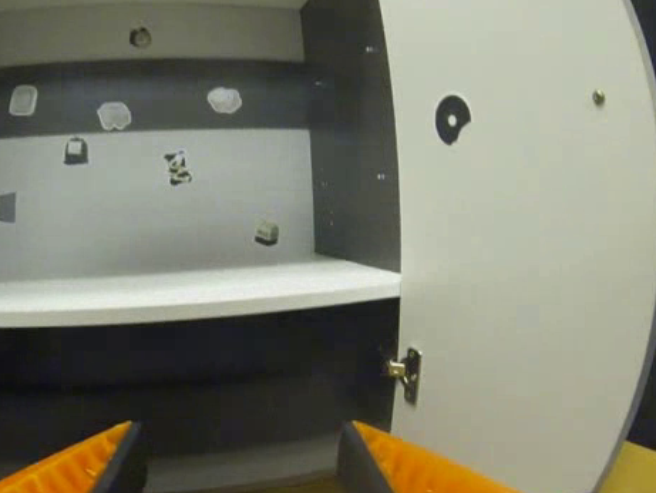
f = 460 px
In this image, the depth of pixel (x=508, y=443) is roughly 28.2 cm.
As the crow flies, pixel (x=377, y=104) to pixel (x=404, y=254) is 18.6 cm.
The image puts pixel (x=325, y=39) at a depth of 56.5 cm.
